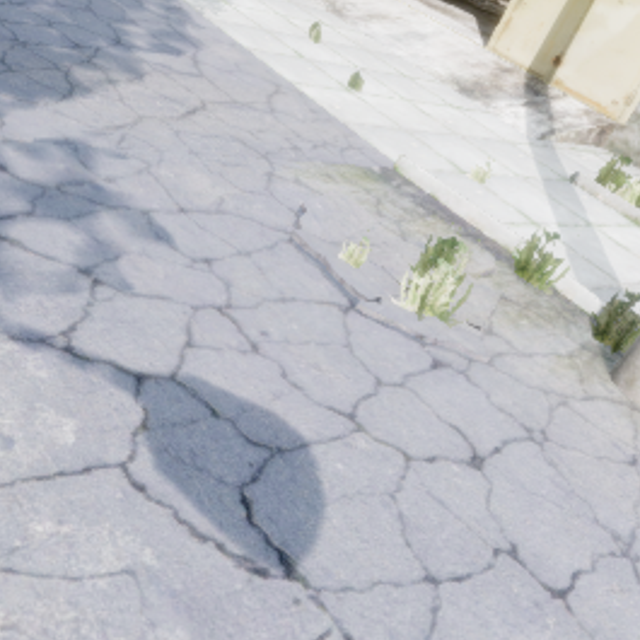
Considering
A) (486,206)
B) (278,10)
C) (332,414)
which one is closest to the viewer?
(332,414)

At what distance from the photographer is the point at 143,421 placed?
11.0 ft

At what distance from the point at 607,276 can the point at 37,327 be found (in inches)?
214

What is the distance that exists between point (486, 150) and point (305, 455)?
6.73m

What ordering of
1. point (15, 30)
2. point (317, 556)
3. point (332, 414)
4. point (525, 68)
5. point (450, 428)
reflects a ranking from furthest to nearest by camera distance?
1. point (525, 68)
2. point (15, 30)
3. point (450, 428)
4. point (332, 414)
5. point (317, 556)

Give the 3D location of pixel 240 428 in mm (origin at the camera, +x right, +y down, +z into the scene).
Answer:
(-385, 489, 3569)

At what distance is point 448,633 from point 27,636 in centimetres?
159

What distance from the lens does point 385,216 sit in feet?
21.2

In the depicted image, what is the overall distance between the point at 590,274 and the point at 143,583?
5561mm

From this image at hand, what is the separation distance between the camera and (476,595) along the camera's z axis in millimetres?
3364

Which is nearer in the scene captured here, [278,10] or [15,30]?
[15,30]

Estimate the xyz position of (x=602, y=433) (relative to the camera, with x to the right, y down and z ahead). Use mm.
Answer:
(1637, 653, 4912)

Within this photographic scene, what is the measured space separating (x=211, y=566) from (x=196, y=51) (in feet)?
22.3

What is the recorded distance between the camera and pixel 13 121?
517 cm

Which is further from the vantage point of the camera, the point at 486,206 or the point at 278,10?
the point at 278,10

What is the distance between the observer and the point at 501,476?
412 centimetres

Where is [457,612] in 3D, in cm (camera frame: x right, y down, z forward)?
(52, 115, 324)

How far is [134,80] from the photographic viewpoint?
22.4ft

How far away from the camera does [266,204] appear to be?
5728mm

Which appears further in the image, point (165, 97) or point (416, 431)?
point (165, 97)

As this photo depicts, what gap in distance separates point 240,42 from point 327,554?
7710 millimetres

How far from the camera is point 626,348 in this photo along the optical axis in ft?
19.7

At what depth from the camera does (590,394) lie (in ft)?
17.3
